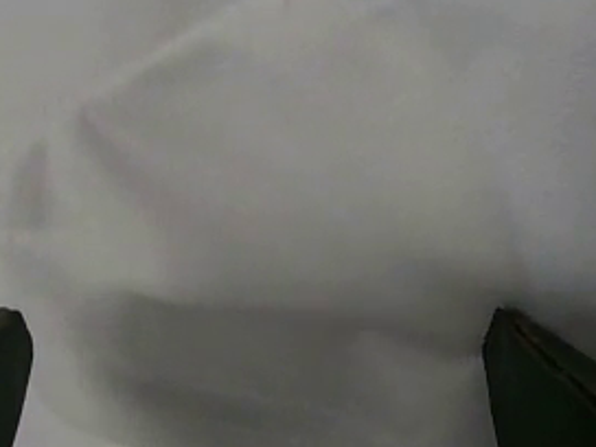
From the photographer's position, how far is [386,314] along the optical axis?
16.3 cm

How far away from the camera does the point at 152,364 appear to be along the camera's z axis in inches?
8.12

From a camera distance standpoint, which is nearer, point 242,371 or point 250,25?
point 250,25

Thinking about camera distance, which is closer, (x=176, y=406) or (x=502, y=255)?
(x=502, y=255)

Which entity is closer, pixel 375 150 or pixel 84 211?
pixel 375 150

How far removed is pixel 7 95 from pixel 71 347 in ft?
0.22

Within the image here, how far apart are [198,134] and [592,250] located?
3.24 inches

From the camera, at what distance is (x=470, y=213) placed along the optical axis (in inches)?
5.79

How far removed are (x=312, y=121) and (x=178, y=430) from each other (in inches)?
3.50

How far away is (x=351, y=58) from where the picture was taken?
0.15 metres

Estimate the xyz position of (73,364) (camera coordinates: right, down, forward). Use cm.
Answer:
(-5.9, 3.7, 22.4)

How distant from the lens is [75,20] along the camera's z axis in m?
0.19

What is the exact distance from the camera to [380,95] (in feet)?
0.50

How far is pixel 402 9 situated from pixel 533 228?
0.04m

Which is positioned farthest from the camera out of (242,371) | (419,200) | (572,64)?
(242,371)

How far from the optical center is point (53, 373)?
231mm

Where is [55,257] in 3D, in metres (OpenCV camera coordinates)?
(-0.061, 0.009, 0.216)

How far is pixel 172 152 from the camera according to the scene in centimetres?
18.3

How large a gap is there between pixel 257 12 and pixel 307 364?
0.07 meters

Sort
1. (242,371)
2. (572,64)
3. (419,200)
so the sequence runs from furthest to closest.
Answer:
(242,371) > (419,200) > (572,64)

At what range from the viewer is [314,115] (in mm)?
160

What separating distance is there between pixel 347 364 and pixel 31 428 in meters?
0.12

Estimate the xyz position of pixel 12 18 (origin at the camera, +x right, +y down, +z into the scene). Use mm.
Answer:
(-67, -48, 201)
